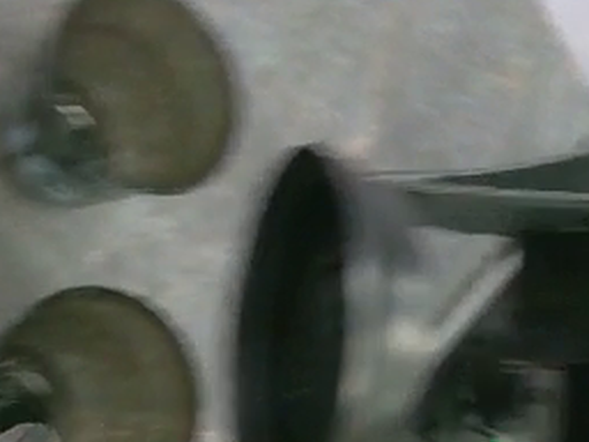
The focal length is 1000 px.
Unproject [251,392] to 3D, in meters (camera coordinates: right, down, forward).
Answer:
(-0.010, 0.042, 0.242)

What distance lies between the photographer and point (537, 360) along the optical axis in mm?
296

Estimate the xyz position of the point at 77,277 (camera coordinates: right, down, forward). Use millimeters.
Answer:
(-102, 28, 478)

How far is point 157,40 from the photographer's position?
1.478 feet

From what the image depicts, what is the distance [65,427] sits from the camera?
350mm

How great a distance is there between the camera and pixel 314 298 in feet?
0.771

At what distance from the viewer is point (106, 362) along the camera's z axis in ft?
1.189

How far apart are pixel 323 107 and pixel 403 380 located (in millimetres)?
400

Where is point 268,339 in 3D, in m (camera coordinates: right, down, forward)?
(-0.006, 0.029, 0.243)

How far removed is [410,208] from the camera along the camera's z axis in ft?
0.890

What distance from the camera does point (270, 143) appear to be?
0.570 m

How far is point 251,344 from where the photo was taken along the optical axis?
9.59 inches

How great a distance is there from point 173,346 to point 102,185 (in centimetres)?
7.4

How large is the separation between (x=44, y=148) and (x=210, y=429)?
0.175 m

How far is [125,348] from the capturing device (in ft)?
1.211
